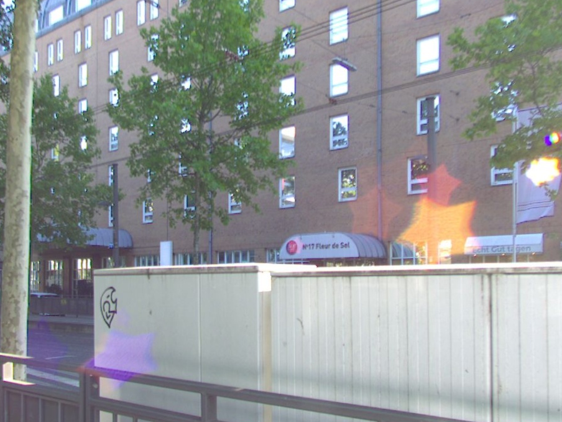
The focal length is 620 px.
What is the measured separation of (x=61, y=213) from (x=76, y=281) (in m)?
17.3

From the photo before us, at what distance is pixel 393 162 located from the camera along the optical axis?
31833mm

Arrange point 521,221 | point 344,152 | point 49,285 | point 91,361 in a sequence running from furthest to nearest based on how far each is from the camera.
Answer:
point 49,285
point 344,152
point 521,221
point 91,361

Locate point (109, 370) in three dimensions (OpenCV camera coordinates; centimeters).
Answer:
(-330, 297, 1150)

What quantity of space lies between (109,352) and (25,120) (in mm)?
11653

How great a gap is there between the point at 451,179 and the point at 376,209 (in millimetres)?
3934

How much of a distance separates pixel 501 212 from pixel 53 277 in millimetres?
35338

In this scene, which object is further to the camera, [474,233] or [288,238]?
[288,238]

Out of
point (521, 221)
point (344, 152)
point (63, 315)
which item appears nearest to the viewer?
point (521, 221)

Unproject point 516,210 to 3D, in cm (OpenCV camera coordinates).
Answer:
(836, 6, 2363)

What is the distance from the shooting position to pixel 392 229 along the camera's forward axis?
31494 millimetres

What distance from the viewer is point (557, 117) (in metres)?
14.0

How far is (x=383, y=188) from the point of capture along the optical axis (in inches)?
1258

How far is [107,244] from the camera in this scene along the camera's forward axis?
24.2m

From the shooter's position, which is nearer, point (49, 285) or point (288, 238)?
point (288, 238)

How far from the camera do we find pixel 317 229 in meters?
34.0

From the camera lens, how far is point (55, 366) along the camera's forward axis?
1208 centimetres

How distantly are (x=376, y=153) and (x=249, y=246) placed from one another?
9156 mm

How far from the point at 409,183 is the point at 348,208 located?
337cm

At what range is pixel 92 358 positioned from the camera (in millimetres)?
13695

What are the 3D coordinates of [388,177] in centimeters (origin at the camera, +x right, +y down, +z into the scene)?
(521, -157, 3190)

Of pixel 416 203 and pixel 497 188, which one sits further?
pixel 416 203

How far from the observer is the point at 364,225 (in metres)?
32.4
